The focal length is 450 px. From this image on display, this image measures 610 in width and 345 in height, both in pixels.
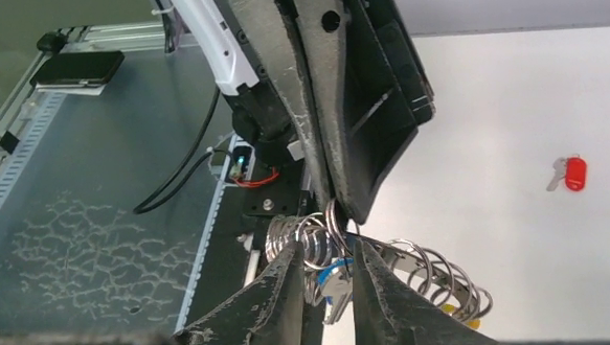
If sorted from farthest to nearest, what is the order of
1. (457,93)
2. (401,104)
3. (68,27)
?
(68,27)
(457,93)
(401,104)

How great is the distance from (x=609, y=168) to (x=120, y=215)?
0.626m

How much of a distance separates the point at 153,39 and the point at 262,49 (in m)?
0.740

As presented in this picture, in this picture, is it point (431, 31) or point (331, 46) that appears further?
point (431, 31)

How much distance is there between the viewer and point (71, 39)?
92.6 cm

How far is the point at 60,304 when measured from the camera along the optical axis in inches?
22.00

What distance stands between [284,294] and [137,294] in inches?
19.78

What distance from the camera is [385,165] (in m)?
0.189

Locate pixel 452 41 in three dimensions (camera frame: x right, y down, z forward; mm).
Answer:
(231, -205, 702)

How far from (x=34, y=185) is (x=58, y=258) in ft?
0.511

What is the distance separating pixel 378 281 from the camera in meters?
0.102

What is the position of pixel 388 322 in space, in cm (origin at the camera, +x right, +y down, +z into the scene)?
(1.5, 2.7, 8.0)

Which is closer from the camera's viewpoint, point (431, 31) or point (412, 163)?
point (412, 163)

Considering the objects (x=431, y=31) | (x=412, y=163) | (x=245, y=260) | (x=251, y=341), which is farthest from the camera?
(x=431, y=31)

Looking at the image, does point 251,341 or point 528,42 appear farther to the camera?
point 528,42

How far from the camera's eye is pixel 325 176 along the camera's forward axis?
16.3cm

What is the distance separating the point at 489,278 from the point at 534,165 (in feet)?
0.541

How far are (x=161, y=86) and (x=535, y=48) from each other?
23.35 inches

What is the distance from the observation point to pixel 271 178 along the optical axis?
1.965 feet

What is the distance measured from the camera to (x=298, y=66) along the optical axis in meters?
0.182

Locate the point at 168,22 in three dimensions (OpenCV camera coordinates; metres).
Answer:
(-0.240, -0.266, 0.831)

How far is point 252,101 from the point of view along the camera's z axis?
1.637 feet

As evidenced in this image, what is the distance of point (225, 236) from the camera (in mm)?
566
